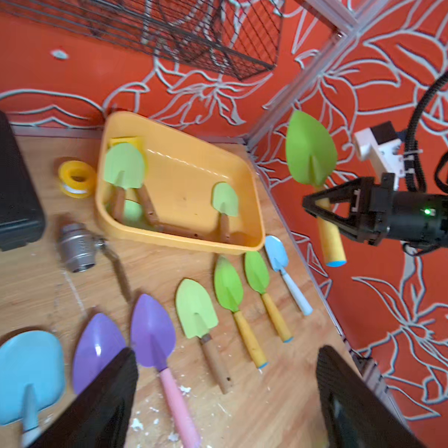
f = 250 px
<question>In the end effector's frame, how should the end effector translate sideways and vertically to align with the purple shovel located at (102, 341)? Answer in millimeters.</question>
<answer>176 millimeters left, then 224 millimeters down</answer>
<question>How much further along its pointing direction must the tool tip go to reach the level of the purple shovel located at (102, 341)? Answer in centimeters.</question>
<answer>18.4 centimeters</answer>
